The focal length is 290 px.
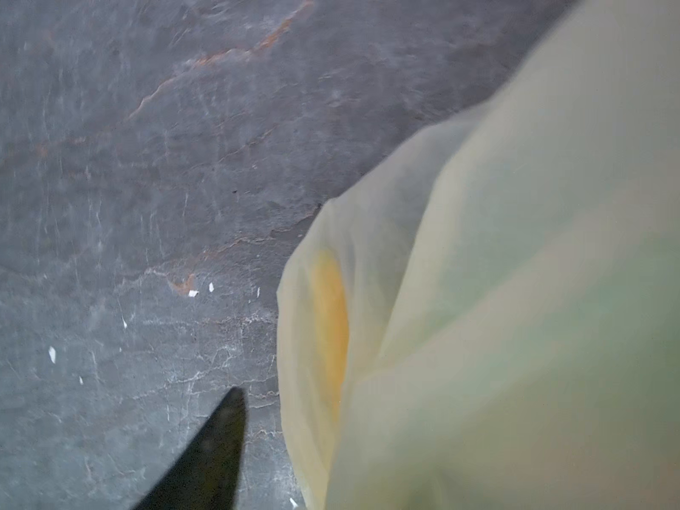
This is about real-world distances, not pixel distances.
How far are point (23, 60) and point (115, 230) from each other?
19.0 cm

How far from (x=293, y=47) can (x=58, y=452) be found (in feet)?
1.025

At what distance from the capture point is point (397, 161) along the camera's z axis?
16.3 centimetres

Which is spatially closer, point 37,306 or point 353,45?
point 353,45

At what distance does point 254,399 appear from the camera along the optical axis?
0.170m

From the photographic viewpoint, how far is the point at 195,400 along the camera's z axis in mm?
176

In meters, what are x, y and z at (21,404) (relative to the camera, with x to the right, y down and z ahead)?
(-0.246, 0.108, 0.200)

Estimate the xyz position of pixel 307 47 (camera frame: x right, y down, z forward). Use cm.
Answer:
(-2.2, -12.4, 17.7)

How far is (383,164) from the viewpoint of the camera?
0.541 feet

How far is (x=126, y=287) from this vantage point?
190 millimetres

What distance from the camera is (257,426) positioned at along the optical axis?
0.169 m

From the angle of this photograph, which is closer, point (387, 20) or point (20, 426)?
point (387, 20)

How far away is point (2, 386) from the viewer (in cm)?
20.4

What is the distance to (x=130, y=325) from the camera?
18.8cm

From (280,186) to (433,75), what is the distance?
106mm

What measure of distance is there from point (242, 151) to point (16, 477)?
0.284 meters

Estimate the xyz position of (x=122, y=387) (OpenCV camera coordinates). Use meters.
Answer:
(-0.151, 0.086, 0.186)

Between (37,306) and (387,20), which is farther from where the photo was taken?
(37,306)

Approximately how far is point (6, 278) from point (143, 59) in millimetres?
202

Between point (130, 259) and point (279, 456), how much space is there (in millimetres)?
158

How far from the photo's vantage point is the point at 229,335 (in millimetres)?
175
